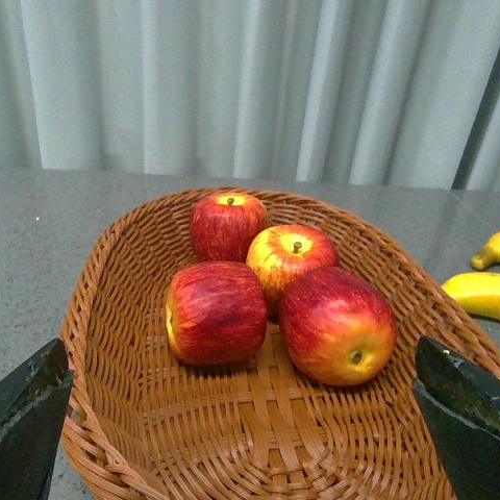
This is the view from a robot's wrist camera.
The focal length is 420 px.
the apples located at (x=218, y=311) fingertip range: 15 centimetres
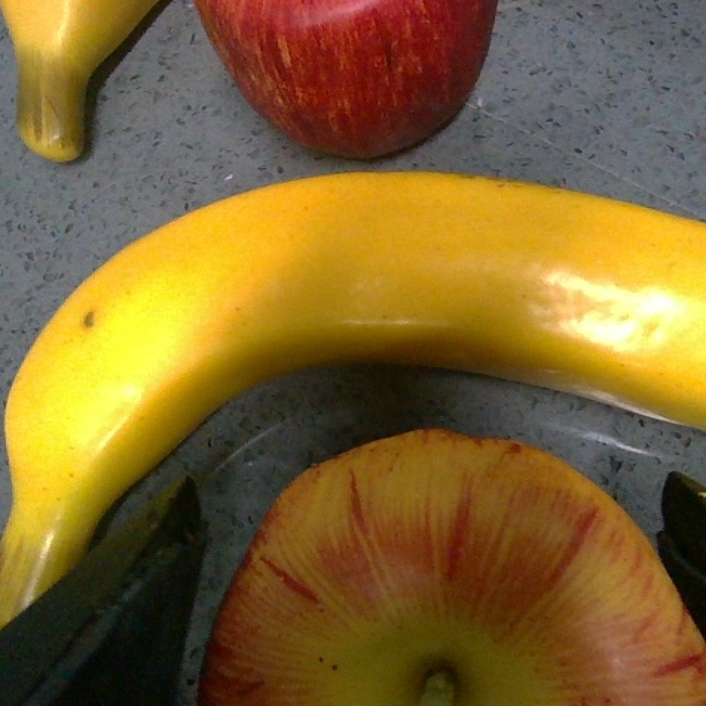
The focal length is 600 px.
the apple fingertip range: 3 centimetres
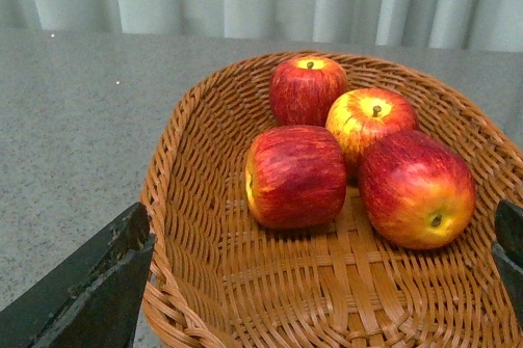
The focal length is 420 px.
the basket located at (x=194, y=178) fingertip range: 20 centimetres
